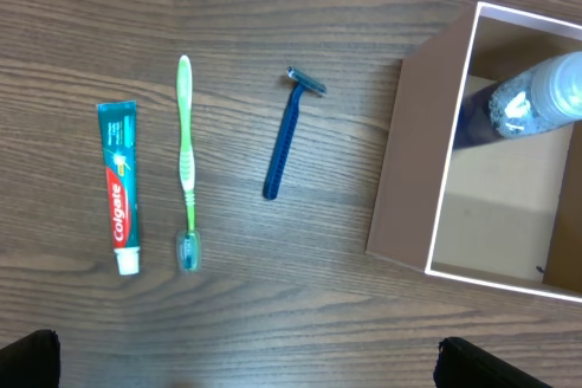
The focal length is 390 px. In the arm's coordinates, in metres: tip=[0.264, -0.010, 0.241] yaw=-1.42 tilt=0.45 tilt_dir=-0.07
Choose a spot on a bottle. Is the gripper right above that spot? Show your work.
Bottle: at (566, 89)
Going straight down, the gripper lands at: (219, 246)
Error right in the image ≈ 0.206 m
Error up in the image ≈ 0.110 m
Image right, in the arm's axes = (cos(yaw), sin(yaw)) = (cos(-1.42), sin(-1.42)) = (0.150, -0.989)
Image up, in the arm's axes = (-sin(yaw), cos(yaw)) = (0.989, 0.150)
Move = error right × image right + error up × image up = 0.206 × (0.150, -0.989) + 0.110 × (0.989, 0.150) = (0.140, -0.187) m
Goal = tip + move = (0.264, -0.010) + (0.140, -0.187) = (0.404, -0.197) m
Length of the move = √(0.140² + (-0.187)²) = 0.234 m
Lined up (within 0.02 m)? 0.234 ≥ 0.02, so no
